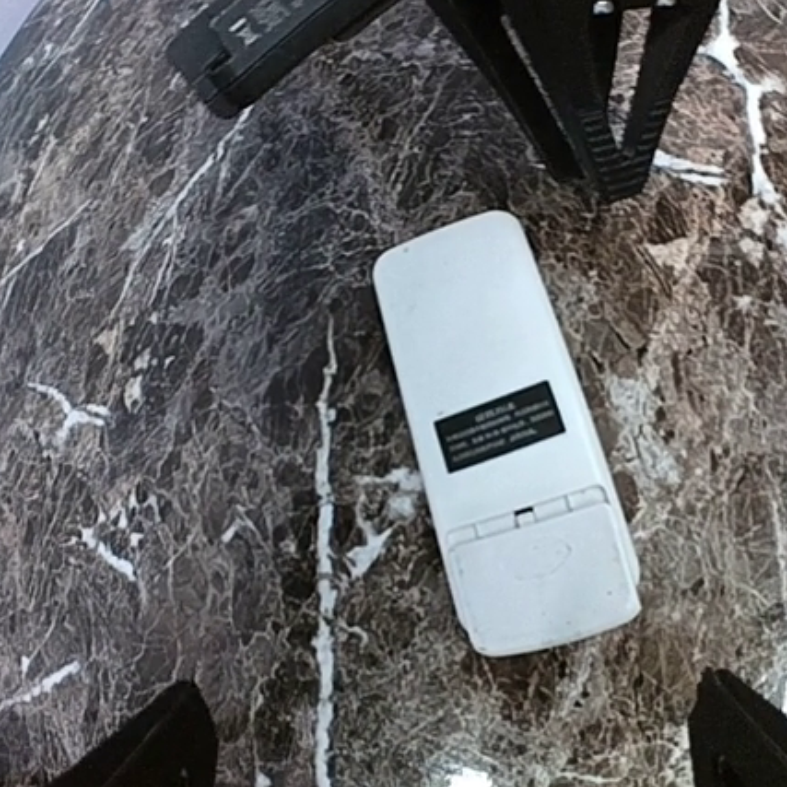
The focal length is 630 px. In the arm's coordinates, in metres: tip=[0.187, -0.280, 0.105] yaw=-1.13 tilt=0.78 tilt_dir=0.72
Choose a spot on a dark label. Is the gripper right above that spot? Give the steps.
Dark label: pixel (522, 417)
Going straight down, the gripper lands at: (536, 655)
Gap right in the picture ~ 0.001 m
Gap up in the picture ~ 0.070 m
Picture right, in the arm's axes = (cos(yaw), sin(yaw)) = (cos(-1.13), sin(-1.13)) = (0.427, -0.904)
Picture up, in the arm's axes = (-sin(yaw), cos(yaw)) = (0.904, 0.427)
Move = gap right * picture right + gap up * picture up = 0.001 * (0.427, -0.904) + 0.070 * (0.904, 0.427) = (0.064, 0.029) m
New position = tip + move = (0.187, -0.280) + (0.064, 0.029) = (0.251, -0.251) m
Length of the move = sqrt(0.064**2 + 0.029**2) = 0.070 m
Lined up (within 0.02 m)? 0.070 >= 0.02, so no
